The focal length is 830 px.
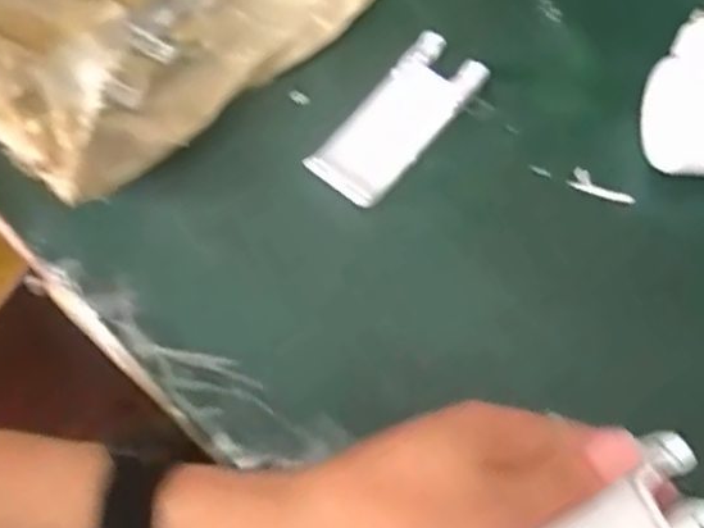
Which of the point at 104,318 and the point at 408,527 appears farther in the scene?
the point at 104,318

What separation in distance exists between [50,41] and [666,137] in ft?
1.020

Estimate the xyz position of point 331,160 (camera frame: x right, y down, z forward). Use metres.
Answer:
(-0.010, -0.053, 0.429)

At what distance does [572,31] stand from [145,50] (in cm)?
23.6

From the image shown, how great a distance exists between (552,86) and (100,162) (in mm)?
244

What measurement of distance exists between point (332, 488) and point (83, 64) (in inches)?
9.54

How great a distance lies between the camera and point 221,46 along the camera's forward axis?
45.8 cm

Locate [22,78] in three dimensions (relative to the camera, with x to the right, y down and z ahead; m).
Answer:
(-0.153, -0.086, 0.398)

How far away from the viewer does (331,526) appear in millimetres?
266

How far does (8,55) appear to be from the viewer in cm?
39.1

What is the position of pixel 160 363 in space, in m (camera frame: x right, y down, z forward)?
(-0.091, 0.048, 0.404)

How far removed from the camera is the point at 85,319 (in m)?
0.418

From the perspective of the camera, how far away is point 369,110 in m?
0.441

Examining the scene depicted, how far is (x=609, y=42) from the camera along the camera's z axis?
46.2 cm

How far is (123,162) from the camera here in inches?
17.10

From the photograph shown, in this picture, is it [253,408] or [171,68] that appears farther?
[171,68]

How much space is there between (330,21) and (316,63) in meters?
0.026

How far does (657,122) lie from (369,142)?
5.86 inches

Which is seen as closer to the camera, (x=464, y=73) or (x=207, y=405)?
(x=207, y=405)

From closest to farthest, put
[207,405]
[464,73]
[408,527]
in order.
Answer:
1. [408,527]
2. [207,405]
3. [464,73]

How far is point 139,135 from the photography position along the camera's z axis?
435 mm

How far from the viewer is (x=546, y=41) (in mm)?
465

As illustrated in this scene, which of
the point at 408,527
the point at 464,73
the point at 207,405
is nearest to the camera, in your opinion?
the point at 408,527
